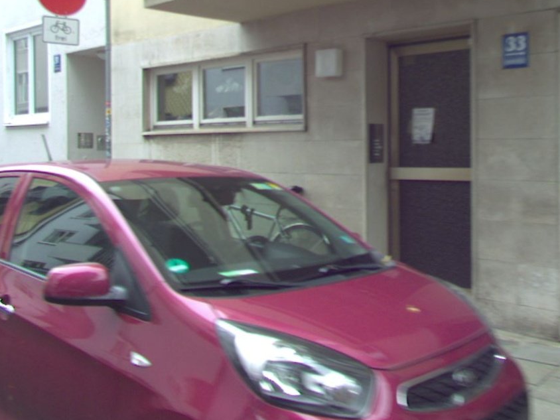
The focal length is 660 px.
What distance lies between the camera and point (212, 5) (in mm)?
5849

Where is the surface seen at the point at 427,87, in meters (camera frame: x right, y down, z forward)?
(1.27, -1.02, 5.53)

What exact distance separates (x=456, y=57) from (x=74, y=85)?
628 centimetres

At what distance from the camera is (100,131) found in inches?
396

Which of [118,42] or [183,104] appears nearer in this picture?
[118,42]

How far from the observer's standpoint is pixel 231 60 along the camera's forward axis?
22.8 feet

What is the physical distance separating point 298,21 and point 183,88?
321cm

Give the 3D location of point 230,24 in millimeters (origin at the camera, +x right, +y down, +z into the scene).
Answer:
(-509, -1878, 6788)

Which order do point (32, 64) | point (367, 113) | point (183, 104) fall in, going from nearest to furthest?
point (367, 113), point (183, 104), point (32, 64)

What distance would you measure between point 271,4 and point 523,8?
2243 mm

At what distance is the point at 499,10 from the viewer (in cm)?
473

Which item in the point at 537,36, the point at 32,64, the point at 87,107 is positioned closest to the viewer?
the point at 537,36

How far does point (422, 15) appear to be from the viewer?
5199mm

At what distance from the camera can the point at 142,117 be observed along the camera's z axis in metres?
7.94

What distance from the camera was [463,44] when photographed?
5.25 m

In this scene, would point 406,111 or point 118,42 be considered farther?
point 118,42

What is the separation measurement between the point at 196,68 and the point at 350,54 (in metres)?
2.22

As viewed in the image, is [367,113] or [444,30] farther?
[367,113]

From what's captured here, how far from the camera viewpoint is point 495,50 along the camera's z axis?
15.6ft

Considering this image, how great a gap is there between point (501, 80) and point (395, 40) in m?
1.26

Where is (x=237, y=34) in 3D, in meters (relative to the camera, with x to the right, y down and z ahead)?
(-0.43, -1.75, 6.71)

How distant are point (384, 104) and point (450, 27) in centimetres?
90

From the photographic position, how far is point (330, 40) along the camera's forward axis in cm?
589
